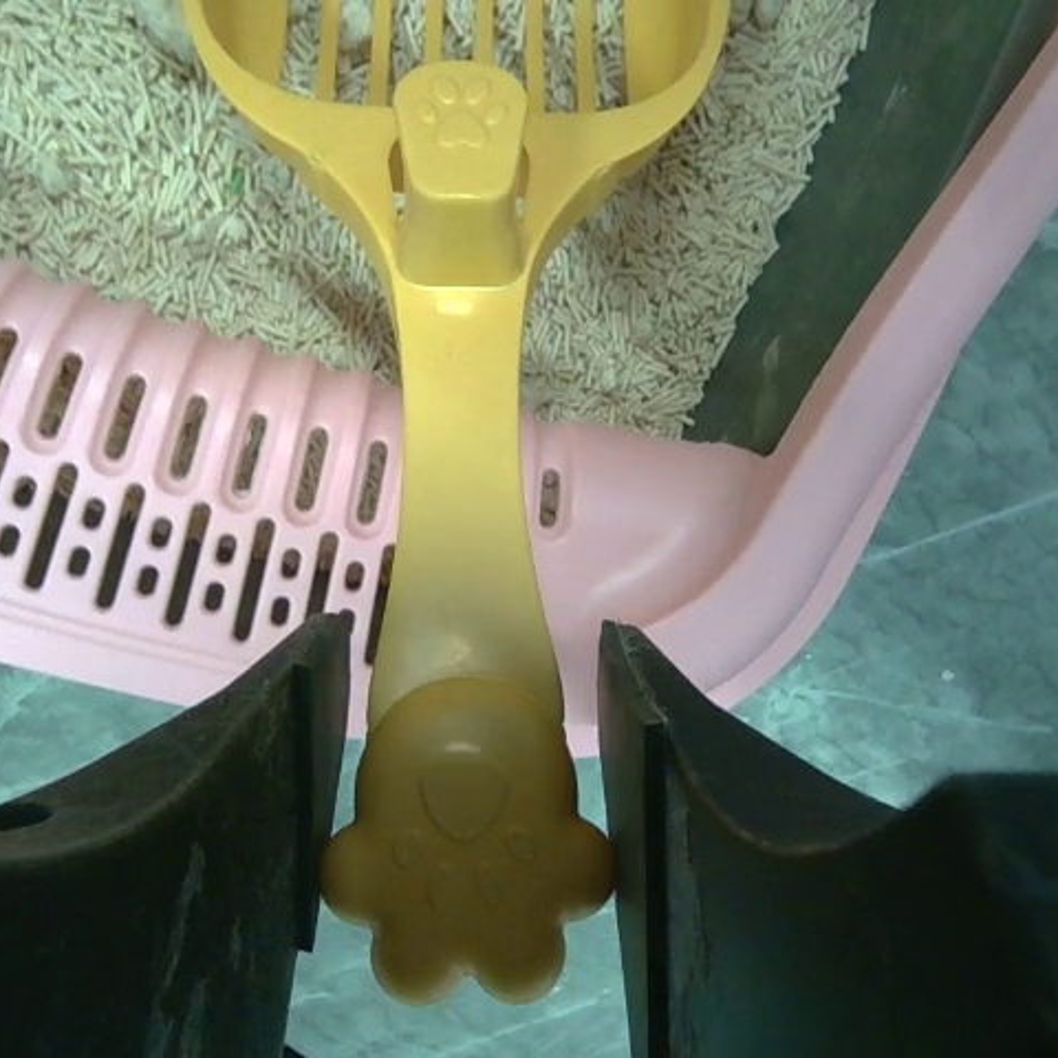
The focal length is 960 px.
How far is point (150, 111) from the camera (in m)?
0.211
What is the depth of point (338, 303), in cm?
23.4
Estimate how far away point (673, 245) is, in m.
0.236
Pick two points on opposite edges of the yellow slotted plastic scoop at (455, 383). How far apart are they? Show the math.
True span ~ 13.4 cm
Endpoints: (455, 60), (455, 984)
Span in the image = 984 - 60 = 924 px
